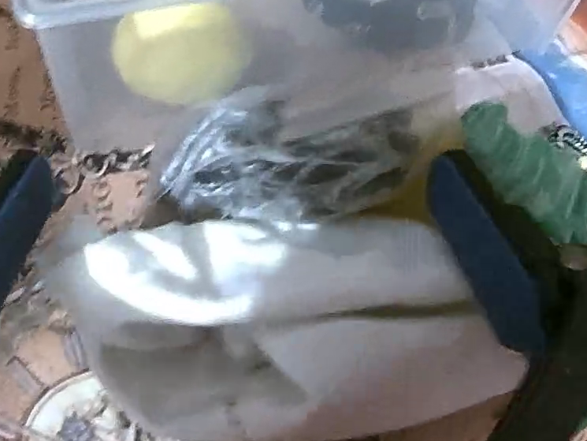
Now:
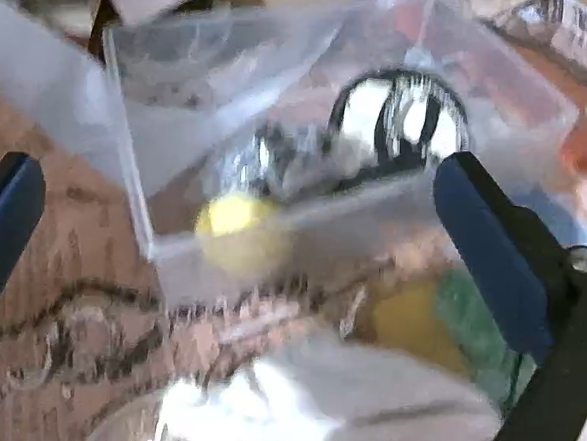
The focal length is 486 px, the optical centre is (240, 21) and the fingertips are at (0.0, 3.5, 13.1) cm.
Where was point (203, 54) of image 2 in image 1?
out of view
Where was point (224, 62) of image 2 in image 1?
out of view
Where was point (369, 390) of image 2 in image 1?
[347, 269]
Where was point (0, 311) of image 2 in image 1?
out of view
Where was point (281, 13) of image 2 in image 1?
out of view
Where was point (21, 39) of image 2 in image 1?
out of view
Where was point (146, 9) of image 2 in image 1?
out of view
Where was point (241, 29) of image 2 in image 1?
out of view
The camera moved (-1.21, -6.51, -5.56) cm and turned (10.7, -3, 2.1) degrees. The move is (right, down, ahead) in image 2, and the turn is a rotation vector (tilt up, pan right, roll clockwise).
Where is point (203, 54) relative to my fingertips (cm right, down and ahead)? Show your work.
In image 1: out of view, so can't triangulate
Depth ≈ 35.0 cm
Right of the camera = (x - centre x) × depth / focal length = (203 - 240) × 35.0 / 486 = -2.7 cm
Down from the camera = (y - centre y) × depth / focal length = (54 - 21) × 35.0 / 486 = 2.4 cm
From the fingertips = (right, down, depth) - fingertips = (-2.7, 2.4, 35.0) - (0.0, 3.5, 13.1) = (-2.7, -1.1, 21.9) cm
Would closing now pinch that exact spot? no
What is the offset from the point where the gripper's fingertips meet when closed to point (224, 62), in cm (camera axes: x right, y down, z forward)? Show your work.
In image 1: out of view, so can't triangulate
Depth ≈ 36.0 cm
Right of the camera = (x - centre x) × depth / focal length = (224 - 240) × 36.0 / 486 = -1.2 cm
Down from the camera = (y - centre y) × depth / focal length = (62 - 21) × 36.0 / 486 = 3.0 cm
From the fingertips = (right, down, depth) - fingertips = (-1.2, 3.0, 36.0) - (0.0, 3.5, 13.1) = (-1.2, -0.5, 22.9) cm
Would closing now pinch that exact spot? no
